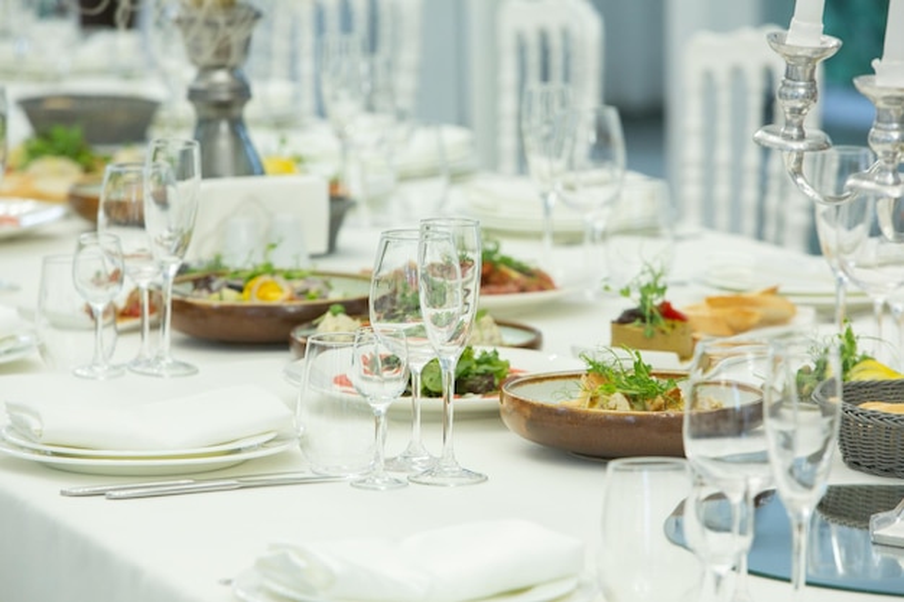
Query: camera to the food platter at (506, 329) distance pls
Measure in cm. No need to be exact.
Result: 260cm.
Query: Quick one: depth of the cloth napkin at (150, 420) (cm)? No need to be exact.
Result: 213cm.
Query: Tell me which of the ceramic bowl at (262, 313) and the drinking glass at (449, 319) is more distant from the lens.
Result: The ceramic bowl is further.
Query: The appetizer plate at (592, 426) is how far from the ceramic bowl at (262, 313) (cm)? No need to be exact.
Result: Around 60cm.
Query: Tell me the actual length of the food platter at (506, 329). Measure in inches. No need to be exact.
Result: Approximately 10in.
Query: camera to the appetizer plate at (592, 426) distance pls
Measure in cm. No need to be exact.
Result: 208cm from the camera.
